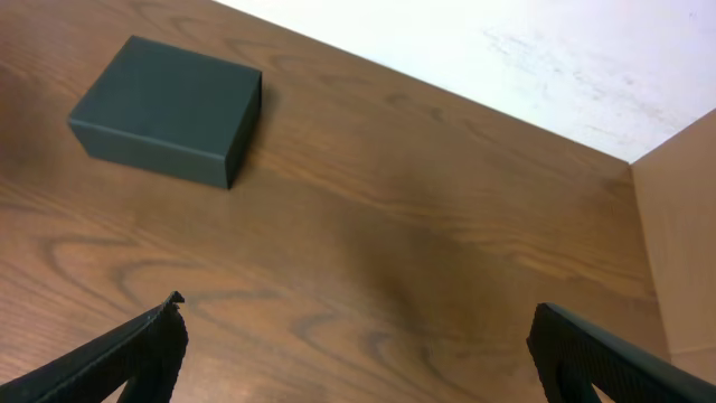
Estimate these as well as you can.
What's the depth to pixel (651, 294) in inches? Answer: 24.5
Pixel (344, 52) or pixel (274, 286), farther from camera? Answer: pixel (344, 52)
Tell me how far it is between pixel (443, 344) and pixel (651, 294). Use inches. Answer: 16.2
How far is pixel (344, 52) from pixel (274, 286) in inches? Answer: 20.3
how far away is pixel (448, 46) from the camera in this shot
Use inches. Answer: 27.3
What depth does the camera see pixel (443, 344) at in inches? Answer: 19.5
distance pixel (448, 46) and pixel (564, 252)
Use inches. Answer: 17.0
